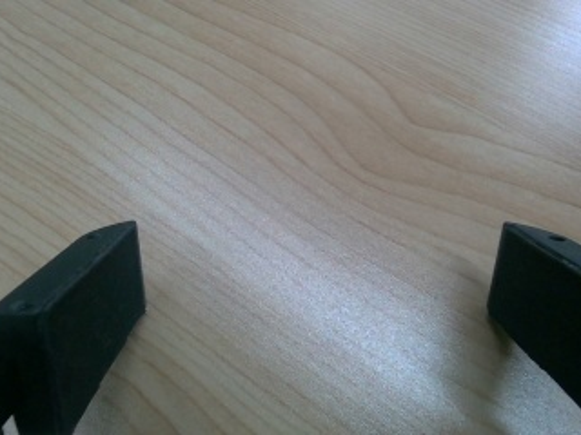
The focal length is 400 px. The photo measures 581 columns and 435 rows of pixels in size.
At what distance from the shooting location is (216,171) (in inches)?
4.68

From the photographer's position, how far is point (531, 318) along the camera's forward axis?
0.079 metres

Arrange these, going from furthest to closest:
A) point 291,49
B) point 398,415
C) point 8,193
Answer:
point 291,49, point 8,193, point 398,415

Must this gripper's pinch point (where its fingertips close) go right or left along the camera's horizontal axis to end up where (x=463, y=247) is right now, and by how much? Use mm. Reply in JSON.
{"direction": "right", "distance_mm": 41}

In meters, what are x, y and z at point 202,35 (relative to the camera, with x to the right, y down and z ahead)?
(-0.033, -0.068, 0.146)

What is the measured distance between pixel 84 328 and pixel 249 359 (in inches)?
1.64

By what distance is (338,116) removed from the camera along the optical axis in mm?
129

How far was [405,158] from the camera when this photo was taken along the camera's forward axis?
0.122m

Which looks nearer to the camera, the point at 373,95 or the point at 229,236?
the point at 229,236

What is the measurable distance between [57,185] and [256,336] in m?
0.075

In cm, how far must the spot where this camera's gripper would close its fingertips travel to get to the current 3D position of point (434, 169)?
4.5

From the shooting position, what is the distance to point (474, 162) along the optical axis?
0.121 metres

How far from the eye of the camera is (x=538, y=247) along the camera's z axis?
0.076 metres

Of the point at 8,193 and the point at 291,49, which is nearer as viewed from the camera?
the point at 8,193

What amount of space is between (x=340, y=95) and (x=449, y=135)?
38 millimetres

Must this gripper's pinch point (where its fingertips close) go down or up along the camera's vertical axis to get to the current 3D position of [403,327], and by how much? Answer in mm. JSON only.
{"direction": "down", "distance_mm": 19}

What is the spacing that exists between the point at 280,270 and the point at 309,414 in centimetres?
3.5

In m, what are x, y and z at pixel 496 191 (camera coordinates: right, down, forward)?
(0.060, -0.008, 0.117)

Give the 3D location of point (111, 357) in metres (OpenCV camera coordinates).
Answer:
(-0.035, 0.027, 0.075)

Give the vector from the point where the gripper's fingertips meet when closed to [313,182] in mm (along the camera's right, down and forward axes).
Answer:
(1, -19, 5)

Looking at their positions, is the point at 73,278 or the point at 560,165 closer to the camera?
the point at 73,278

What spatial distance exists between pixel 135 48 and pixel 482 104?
124 mm

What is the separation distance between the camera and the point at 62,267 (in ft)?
0.217

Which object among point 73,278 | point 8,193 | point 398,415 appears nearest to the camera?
point 73,278

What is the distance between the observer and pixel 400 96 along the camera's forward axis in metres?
0.133

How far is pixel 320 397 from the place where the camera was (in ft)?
0.299

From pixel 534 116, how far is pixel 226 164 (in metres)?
0.101
